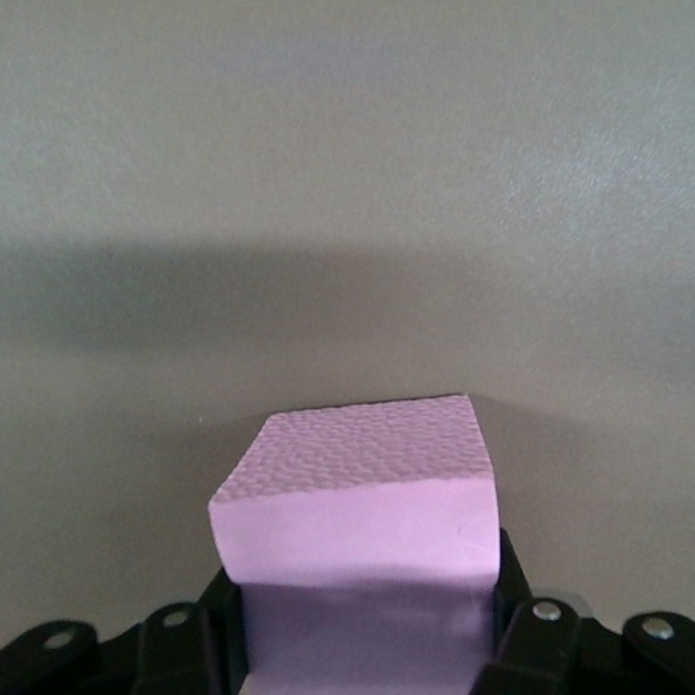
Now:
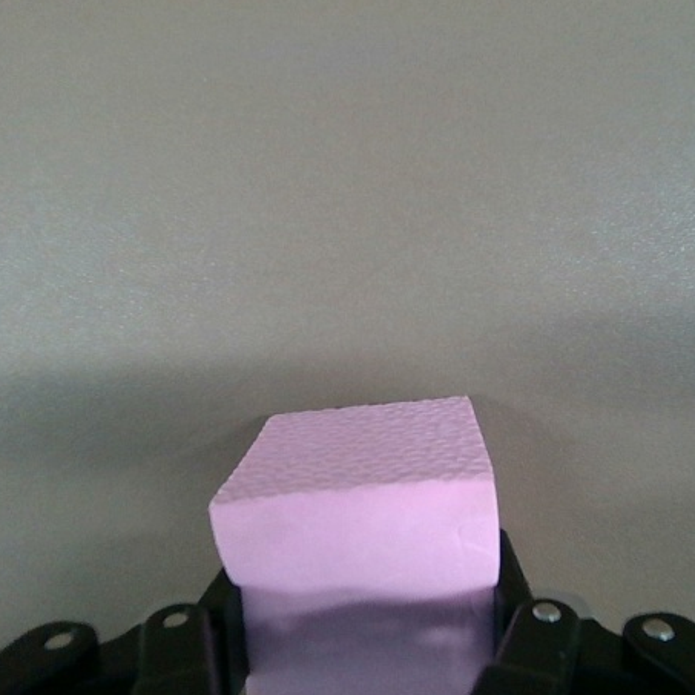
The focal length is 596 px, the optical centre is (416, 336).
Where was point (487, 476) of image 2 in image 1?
moved
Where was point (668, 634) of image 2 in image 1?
on the gripper
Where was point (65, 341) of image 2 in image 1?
out of view
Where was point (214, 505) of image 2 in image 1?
moved
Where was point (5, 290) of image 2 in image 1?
out of view
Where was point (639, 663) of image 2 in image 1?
on the gripper
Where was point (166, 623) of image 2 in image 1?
on the gripper
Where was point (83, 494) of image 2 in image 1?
out of view
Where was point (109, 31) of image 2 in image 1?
out of view
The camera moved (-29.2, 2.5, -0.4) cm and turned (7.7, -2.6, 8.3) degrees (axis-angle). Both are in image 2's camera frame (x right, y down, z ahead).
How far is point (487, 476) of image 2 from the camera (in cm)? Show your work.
In image 1: it moved, so can't triangulate
Depth by eye ≈ 12.1 cm
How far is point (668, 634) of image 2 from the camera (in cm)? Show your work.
In image 1: it moves with the camera, so can't triangulate
Depth by eye ≈ 10.2 cm
